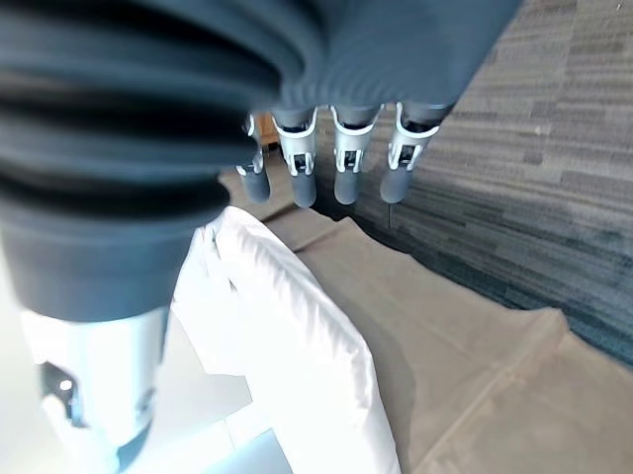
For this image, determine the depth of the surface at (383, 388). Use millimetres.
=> 487 millimetres
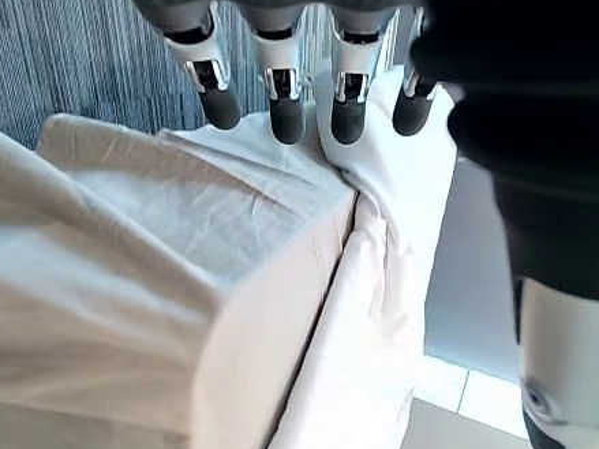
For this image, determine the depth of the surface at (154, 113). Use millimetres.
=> 1037 millimetres
